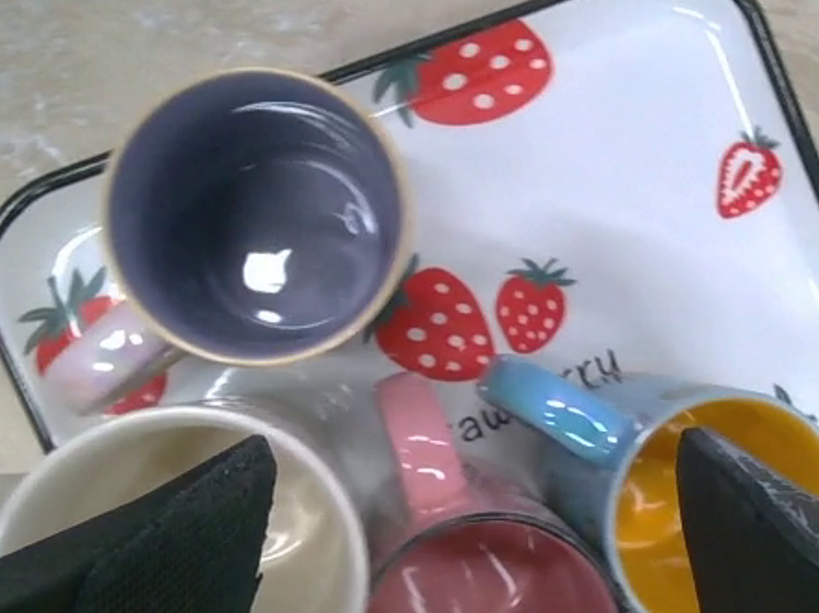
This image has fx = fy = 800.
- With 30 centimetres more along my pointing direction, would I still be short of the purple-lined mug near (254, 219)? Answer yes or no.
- No.
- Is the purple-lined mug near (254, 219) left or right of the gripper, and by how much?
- Left 10.0 centimetres.
